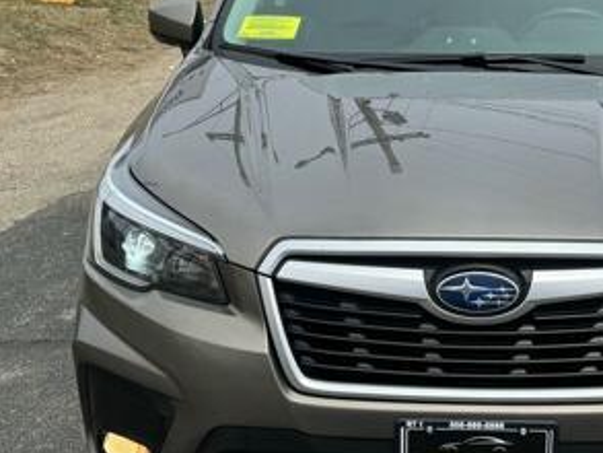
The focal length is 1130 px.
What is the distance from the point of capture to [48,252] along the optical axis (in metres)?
5.45

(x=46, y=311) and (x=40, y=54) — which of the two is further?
(x=40, y=54)

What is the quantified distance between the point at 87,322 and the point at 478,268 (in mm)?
939

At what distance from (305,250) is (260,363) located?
25cm

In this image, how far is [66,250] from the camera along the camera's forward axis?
5.44 meters

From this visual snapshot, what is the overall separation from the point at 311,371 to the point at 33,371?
203cm

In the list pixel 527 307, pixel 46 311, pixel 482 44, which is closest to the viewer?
pixel 527 307

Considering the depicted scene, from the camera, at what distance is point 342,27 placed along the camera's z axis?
3.58 metres

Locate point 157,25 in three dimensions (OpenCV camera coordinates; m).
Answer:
(-0.49, -0.68, 3.89)

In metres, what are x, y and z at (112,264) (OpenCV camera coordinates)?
(-0.43, 0.09, 2.67)

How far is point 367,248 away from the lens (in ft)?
7.67

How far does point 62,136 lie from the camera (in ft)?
25.7

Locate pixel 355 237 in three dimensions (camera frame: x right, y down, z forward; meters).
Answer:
(0.11, 0.02, 2.35)

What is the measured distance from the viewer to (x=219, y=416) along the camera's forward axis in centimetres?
243

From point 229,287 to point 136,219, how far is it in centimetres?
33

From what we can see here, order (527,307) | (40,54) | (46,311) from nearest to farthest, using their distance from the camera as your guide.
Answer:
(527,307) → (46,311) → (40,54)

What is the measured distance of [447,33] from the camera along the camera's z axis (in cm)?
357

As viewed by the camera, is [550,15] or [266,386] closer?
[266,386]

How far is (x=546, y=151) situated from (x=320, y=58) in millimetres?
972

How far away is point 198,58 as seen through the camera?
352cm

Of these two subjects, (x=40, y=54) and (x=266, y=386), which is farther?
(x=40, y=54)

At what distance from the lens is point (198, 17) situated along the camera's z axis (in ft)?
12.7

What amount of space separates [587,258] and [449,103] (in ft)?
2.52
